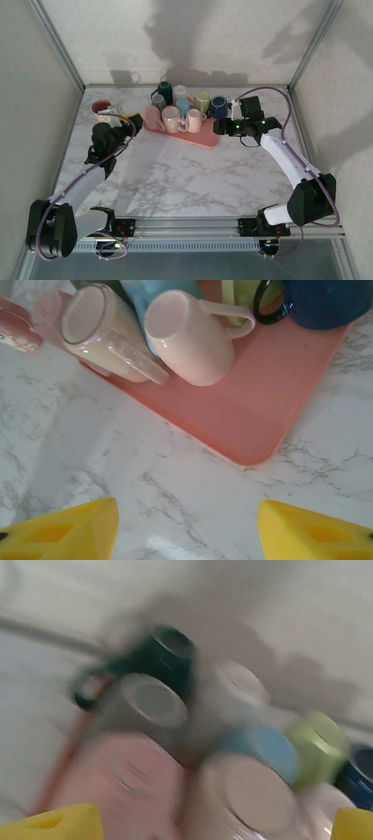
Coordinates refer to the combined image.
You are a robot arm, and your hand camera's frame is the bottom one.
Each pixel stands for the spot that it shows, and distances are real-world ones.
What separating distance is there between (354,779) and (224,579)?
0.290 meters

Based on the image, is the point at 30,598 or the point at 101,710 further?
the point at 30,598

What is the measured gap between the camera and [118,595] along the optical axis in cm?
48.5

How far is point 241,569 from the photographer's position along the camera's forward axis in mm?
484

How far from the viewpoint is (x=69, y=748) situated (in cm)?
37.9

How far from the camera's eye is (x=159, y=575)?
47.5cm

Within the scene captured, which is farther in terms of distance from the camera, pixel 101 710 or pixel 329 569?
pixel 329 569

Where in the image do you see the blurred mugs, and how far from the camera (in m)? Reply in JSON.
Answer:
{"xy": [244, 812], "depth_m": 0.263}

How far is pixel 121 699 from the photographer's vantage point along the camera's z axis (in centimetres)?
31.6

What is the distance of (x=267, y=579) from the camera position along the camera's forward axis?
500 millimetres

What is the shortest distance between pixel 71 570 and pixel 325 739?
344 millimetres

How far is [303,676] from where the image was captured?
0.643 metres

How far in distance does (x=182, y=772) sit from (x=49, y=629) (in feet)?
0.820

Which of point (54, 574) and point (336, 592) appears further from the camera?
point (336, 592)

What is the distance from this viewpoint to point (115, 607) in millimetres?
495

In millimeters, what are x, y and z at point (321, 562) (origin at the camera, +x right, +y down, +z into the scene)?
(176, -179, 494)

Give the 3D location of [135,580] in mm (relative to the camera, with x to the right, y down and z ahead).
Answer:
(-61, -144, 474)

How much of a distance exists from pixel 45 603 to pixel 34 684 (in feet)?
0.375
